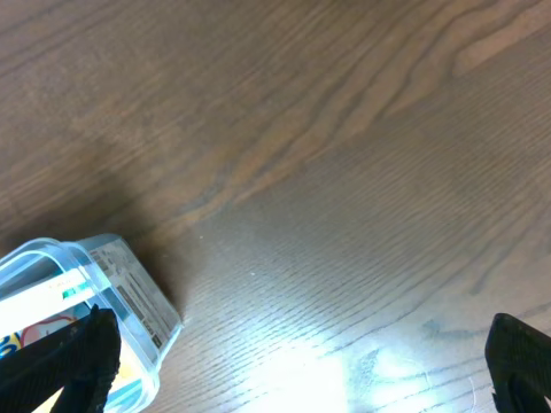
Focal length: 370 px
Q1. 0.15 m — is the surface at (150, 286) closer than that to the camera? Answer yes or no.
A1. no

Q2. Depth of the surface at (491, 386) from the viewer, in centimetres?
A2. ~33.2 cm

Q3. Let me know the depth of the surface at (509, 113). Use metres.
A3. ~0.305 m

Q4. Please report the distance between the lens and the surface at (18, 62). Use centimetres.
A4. ~33.2 cm

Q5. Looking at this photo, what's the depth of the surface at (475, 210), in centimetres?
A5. ~31.6 cm

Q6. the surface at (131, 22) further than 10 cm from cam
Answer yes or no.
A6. yes

